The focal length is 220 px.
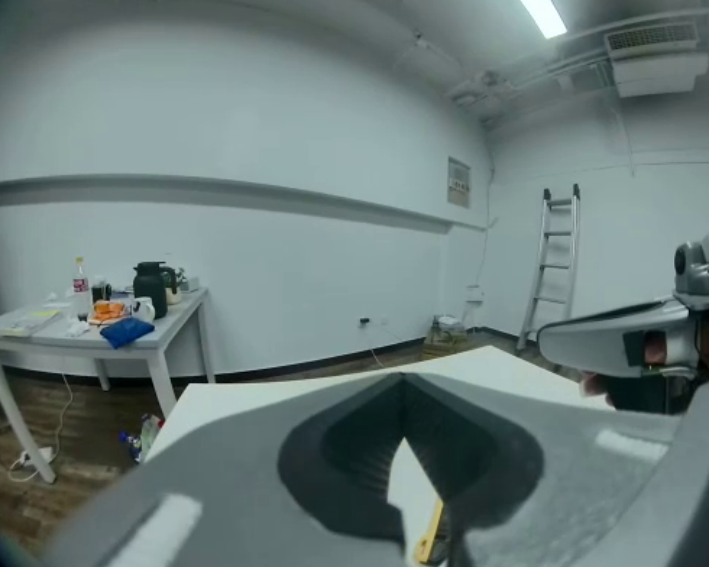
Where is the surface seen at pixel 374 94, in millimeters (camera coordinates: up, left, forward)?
(1671, -105, 1538)

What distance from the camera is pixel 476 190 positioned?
2186mm

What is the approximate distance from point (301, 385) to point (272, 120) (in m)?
1.691

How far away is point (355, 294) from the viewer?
6.171 ft

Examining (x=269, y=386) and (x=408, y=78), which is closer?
(x=269, y=386)

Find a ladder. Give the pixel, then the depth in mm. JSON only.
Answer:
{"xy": [556, 262], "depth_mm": 1609}

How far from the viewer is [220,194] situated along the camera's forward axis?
4.453 feet

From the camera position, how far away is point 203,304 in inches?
55.32

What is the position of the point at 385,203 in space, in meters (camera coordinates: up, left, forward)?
(0.688, -0.253, 1.772)

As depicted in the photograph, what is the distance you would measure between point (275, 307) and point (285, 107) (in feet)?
4.868

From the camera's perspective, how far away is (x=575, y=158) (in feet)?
4.226

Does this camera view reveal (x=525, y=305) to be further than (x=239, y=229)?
Yes

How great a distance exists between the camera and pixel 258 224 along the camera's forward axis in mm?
1497

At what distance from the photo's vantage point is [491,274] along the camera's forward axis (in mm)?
2276

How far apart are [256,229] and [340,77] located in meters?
1.432

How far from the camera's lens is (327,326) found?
5.986ft

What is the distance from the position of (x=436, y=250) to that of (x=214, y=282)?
199.4 cm

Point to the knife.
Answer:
(433, 534)

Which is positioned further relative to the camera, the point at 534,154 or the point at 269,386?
the point at 534,154
